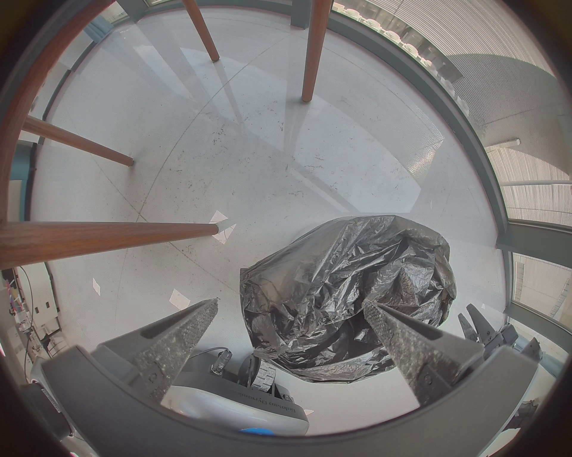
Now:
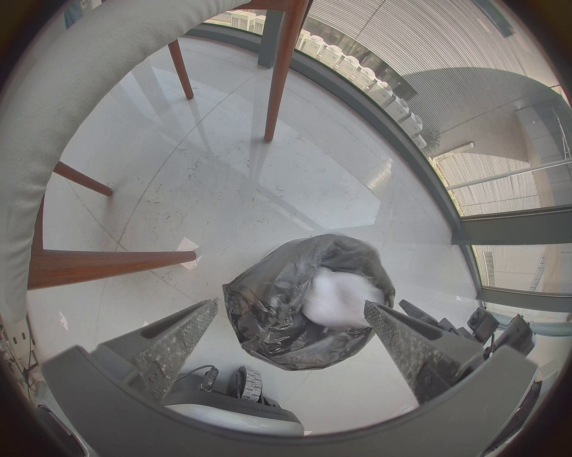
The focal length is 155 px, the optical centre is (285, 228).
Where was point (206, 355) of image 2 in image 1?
[222, 334]
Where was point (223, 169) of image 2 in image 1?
[253, 132]
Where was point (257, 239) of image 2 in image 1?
[289, 215]
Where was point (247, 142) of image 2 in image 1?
[281, 102]
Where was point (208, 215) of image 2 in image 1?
[234, 185]
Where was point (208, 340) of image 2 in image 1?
[226, 319]
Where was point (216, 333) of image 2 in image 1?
[234, 313]
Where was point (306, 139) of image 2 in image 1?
[350, 103]
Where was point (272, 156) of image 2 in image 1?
[311, 119]
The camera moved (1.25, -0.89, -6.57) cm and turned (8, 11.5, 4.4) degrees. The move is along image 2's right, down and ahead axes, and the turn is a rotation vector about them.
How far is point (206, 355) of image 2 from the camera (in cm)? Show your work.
Same point in image 1: (222, 334)
Lens distortion: too large to triangulate
Estimated depth ≈ 38.1 cm
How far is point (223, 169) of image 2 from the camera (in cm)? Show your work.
Same point in image 1: (253, 132)
Lens distortion: too large to triangulate
Estimated depth ≈ 42.1 cm
